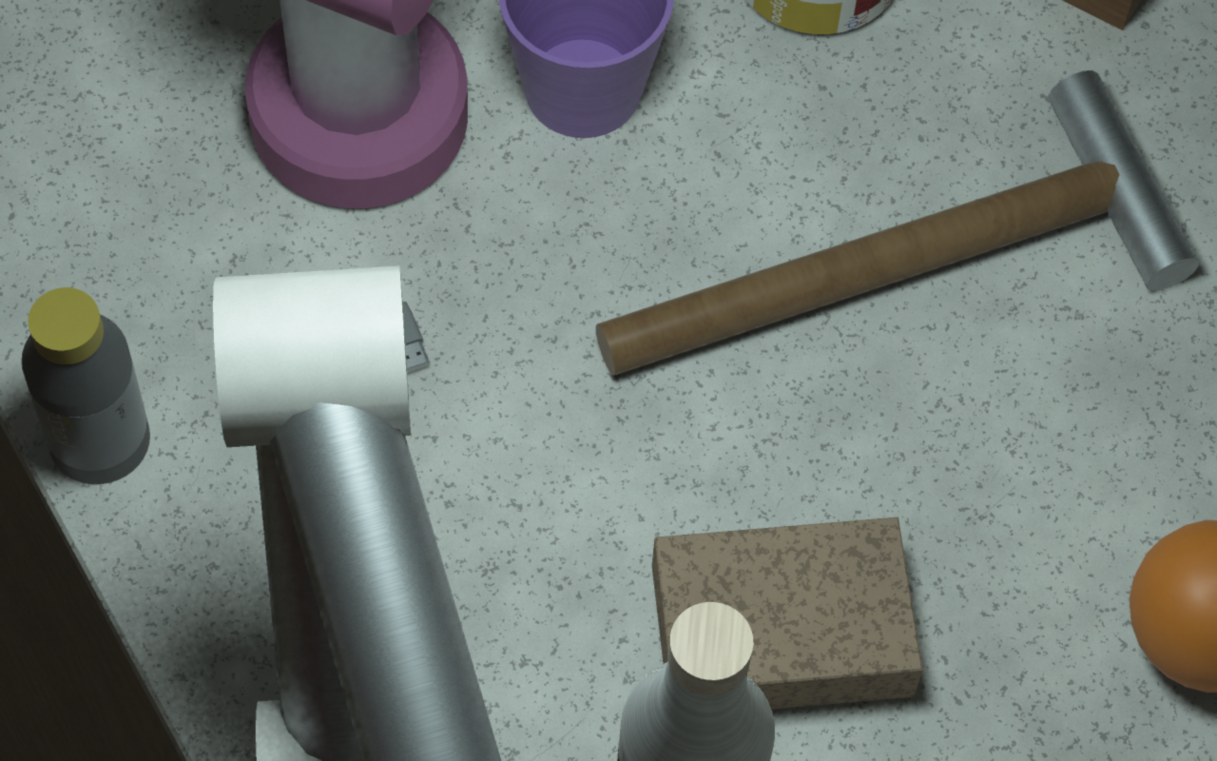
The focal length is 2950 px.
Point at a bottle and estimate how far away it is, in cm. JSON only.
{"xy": [84, 388], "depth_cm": 125.5}
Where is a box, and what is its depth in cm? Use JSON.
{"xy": [803, 605], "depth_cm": 127.8}
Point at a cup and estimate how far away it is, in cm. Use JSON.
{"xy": [585, 37], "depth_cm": 144.0}
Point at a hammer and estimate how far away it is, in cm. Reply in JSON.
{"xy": [936, 241], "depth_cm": 137.3}
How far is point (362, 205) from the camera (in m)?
1.39
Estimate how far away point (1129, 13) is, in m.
1.45
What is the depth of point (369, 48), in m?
1.32
